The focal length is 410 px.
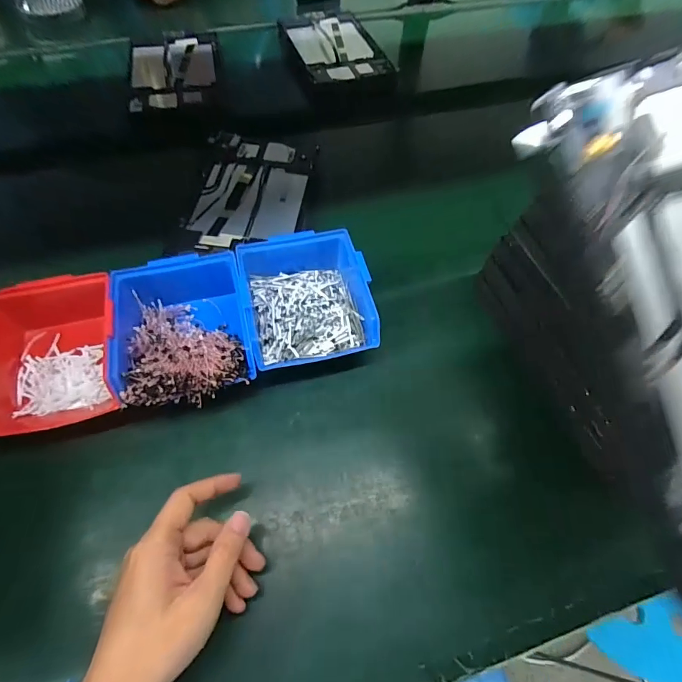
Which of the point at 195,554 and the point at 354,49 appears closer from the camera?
the point at 195,554

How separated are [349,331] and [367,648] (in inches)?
10.69

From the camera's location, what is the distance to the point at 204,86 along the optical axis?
2.136 feet

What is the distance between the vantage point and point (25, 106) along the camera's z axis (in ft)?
3.28

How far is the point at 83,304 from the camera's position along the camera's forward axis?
44.8cm

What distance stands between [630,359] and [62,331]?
19.28 inches

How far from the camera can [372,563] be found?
0.35 metres

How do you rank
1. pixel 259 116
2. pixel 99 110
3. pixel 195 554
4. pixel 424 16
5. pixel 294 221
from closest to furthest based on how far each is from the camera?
1. pixel 195 554
2. pixel 294 221
3. pixel 259 116
4. pixel 424 16
5. pixel 99 110

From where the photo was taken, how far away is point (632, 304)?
173 millimetres

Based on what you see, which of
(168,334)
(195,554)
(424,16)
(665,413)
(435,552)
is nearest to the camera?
(665,413)

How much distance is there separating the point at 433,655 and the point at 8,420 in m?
0.41

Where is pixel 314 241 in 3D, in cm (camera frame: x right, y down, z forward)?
(-2.8, -10.8, 44.4)

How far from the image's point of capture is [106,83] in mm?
1066

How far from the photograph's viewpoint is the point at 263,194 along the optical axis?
53.4 centimetres

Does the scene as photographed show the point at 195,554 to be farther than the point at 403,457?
No

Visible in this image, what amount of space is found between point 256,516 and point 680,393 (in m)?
0.31

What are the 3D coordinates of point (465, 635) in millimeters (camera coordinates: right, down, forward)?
(98, 232, 322)

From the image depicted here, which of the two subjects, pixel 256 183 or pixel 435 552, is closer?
pixel 435 552

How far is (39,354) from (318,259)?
304 mm

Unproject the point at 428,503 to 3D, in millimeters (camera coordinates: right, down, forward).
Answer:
(78, 145, 365)

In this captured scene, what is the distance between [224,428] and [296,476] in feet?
0.28

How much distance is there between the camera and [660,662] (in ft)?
1.87

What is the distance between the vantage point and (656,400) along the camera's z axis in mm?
171
